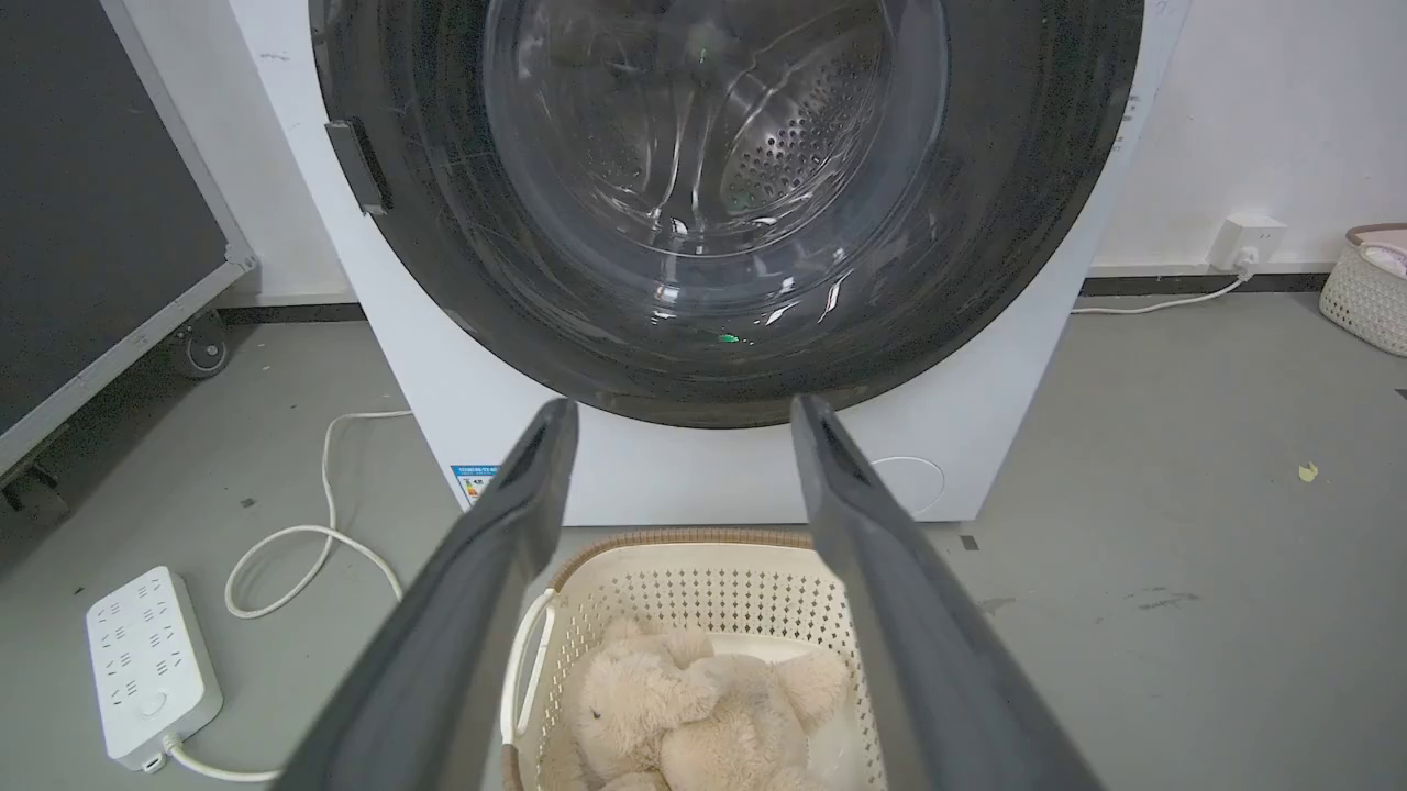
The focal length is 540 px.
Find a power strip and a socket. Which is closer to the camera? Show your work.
Power strip: at (154, 677), depth ≈ 52.8 cm
Socket: at (1253, 232), depth ≈ 88.7 cm
Comparison: 52.8 < 88.7
Closer to the camera: power strip
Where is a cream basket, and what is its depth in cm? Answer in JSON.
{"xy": [740, 583], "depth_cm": 50.9}
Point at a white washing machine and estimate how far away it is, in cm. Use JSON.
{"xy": [690, 210], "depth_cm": 44.1}
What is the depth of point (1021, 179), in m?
0.337
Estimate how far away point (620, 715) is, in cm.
40.2
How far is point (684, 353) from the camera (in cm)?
43.2
